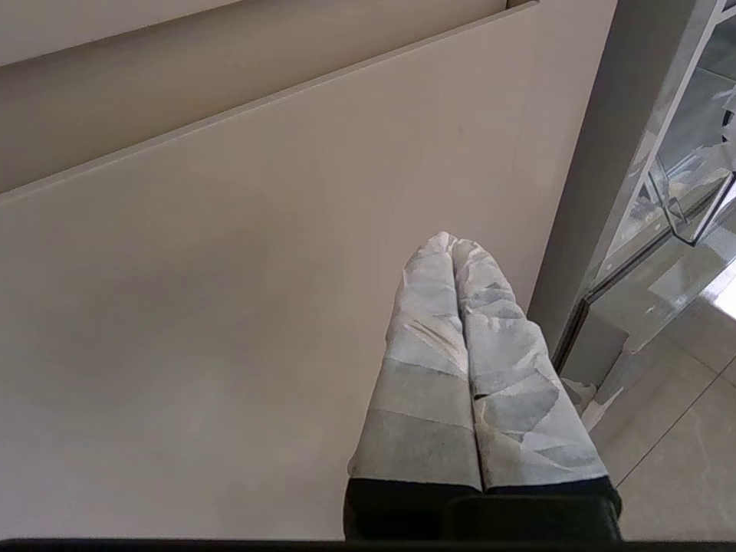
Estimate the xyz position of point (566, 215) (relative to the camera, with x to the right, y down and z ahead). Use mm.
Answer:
(155, -47, 383)

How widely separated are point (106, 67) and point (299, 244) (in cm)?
8.3

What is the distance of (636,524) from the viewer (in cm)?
97.6

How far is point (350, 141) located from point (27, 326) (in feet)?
0.367

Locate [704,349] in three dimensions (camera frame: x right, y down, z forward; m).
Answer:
(0.861, 0.189, 1.220)

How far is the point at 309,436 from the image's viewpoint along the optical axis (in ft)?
0.949

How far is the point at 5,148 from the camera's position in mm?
126

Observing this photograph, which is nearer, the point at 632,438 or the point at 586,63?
the point at 586,63

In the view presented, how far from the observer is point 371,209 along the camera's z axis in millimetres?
208

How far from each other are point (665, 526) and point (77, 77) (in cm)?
121.5

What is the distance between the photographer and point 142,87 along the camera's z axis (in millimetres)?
137

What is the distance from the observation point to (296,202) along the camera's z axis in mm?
179

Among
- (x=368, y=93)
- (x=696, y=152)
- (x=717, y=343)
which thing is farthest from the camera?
(x=717, y=343)

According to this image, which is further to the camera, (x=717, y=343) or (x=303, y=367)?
(x=717, y=343)

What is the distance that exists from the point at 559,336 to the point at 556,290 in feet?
0.205

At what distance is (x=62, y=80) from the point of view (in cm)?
12.6

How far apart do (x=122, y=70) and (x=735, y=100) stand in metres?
0.365

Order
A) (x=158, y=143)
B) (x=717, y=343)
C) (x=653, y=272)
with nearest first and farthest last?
(x=158, y=143) → (x=653, y=272) → (x=717, y=343)

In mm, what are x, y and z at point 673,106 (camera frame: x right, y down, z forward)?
(198, -110, 312)

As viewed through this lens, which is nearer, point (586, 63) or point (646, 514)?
point (586, 63)

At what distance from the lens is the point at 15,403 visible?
0.507ft

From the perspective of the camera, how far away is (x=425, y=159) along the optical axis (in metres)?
0.211

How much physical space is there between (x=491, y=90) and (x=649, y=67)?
0.136 metres
